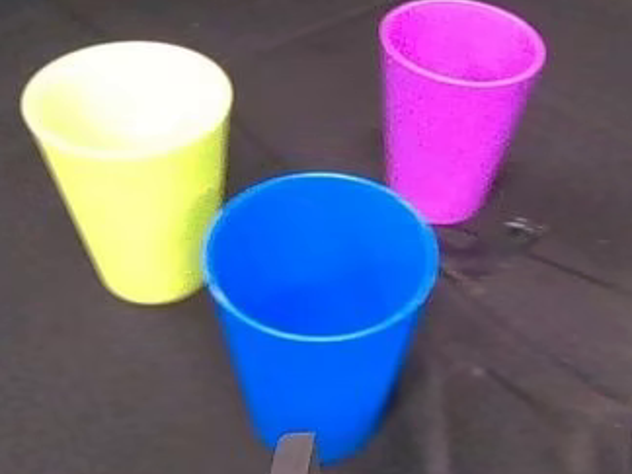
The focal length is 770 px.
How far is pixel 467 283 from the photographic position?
31.3 centimetres

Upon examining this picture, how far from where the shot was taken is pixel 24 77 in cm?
40.4

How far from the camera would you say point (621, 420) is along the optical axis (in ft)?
0.880

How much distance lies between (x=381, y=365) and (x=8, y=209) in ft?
0.645

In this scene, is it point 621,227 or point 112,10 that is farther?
point 112,10

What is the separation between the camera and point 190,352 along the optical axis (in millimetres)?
289

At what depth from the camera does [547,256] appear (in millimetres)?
324

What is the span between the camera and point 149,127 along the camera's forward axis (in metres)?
0.296

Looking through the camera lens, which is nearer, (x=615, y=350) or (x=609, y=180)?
(x=615, y=350)

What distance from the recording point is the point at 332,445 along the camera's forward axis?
0.246 m

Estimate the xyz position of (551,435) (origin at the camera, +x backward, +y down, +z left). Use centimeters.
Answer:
(-26.4, 7.0, -8.3)

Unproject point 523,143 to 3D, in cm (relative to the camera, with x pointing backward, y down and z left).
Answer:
(-37.9, -4.8, -10.5)

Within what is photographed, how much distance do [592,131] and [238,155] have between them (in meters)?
0.182

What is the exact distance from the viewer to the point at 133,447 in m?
0.261

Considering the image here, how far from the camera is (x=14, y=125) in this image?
0.377 metres

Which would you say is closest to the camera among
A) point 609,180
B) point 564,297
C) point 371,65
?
point 564,297

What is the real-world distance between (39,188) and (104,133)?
75mm

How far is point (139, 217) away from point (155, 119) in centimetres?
5.0

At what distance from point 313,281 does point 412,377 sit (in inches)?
2.12

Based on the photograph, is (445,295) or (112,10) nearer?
(445,295)

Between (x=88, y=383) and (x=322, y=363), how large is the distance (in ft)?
0.372

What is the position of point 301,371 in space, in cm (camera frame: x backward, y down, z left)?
(-20.5, 3.5, 0.3)

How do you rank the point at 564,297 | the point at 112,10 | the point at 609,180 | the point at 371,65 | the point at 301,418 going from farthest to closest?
the point at 112,10, the point at 371,65, the point at 609,180, the point at 564,297, the point at 301,418
